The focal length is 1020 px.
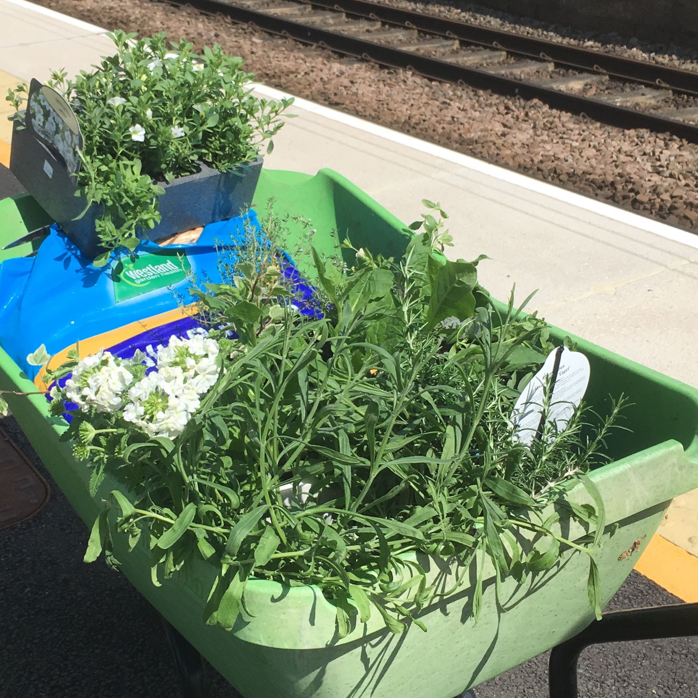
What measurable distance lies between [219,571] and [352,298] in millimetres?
601

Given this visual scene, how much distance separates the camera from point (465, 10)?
11.8 metres

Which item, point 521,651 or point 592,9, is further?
point 592,9

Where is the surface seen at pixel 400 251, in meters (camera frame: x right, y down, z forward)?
(0.14, -0.26, 2.76)

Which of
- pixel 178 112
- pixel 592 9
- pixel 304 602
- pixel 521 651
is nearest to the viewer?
pixel 304 602

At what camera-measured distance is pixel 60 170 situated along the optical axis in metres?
2.77

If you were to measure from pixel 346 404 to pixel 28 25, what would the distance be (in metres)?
9.40

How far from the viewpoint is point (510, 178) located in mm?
6311

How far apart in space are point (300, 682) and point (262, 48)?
8925 mm

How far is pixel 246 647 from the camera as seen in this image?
1588 mm

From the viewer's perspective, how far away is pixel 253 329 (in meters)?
1.81

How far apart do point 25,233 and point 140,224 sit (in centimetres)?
44

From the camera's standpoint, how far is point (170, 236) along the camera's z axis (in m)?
2.94

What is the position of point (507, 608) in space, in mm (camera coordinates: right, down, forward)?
(257, 422, 1688)

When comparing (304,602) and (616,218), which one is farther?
(616,218)

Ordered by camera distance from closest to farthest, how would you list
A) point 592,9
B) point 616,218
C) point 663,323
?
point 663,323 → point 616,218 → point 592,9

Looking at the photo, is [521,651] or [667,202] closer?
[521,651]

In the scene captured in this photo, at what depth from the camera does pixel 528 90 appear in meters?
8.23

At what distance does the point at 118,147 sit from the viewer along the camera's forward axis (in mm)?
2867

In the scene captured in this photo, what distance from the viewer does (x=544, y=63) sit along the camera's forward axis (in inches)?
359

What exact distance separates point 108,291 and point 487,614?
151cm

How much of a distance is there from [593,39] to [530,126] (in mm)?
3391

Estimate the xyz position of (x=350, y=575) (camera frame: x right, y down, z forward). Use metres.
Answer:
(0.00, 0.32, 1.45)
